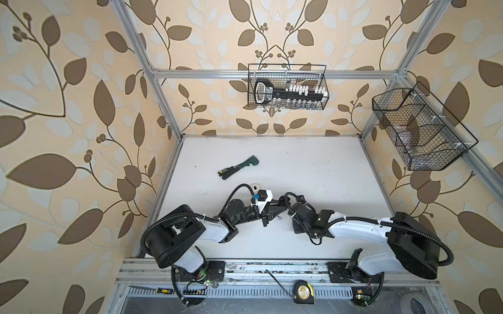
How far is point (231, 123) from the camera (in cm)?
118.7
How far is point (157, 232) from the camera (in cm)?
46.3
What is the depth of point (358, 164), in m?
1.09
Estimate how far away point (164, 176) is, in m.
1.10
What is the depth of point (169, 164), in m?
1.15
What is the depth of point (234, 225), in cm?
66.8
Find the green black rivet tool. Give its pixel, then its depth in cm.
(253, 161), 108.6 cm
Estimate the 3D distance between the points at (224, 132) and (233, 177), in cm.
34.4
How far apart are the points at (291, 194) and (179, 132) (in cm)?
85.5
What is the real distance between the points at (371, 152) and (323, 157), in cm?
34.2
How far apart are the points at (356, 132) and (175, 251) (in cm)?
120.5
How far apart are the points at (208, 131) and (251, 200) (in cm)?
71.8
